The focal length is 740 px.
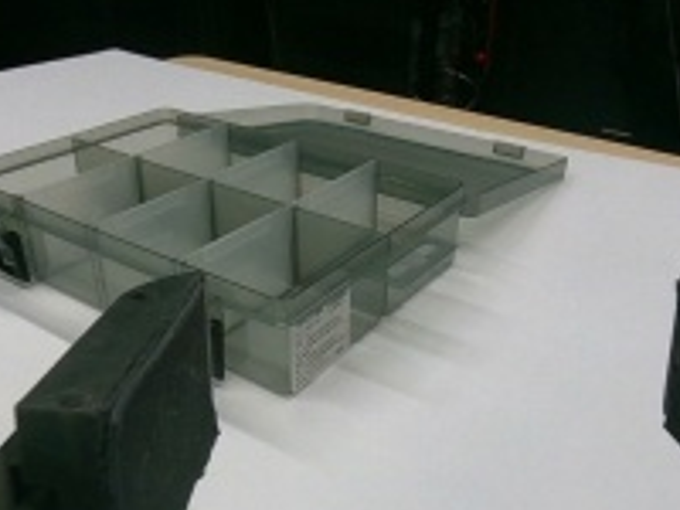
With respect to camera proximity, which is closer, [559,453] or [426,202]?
[559,453]

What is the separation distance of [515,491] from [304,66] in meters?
1.988

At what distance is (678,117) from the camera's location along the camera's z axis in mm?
2092

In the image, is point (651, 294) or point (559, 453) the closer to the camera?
point (559, 453)

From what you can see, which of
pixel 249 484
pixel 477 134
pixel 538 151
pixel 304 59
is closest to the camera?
pixel 249 484

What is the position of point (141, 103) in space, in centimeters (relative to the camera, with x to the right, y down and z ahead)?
(-15.3, -11.7, 58.3)

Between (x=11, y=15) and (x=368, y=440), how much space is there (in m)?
1.174

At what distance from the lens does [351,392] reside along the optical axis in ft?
0.864

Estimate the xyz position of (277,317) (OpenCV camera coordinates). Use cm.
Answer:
(-2.0, 2.0, 24.0)

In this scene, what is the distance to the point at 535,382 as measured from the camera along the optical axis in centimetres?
26.8

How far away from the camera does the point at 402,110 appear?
0.616m

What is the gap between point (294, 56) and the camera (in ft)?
6.902

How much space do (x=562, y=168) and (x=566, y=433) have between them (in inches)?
8.84

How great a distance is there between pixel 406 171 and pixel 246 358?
13.0 centimetres

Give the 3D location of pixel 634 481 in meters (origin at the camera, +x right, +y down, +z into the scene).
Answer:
(0.091, 0.070, 0.223)

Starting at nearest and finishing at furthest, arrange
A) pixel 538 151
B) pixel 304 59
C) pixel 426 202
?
pixel 426 202 < pixel 538 151 < pixel 304 59

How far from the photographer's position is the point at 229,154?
0.410 meters

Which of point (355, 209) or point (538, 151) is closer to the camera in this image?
point (355, 209)

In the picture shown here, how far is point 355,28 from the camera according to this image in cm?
201.2

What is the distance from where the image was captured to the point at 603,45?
82.21 inches

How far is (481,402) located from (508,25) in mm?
2089

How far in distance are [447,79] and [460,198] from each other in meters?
1.736

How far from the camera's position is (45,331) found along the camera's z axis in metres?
0.298
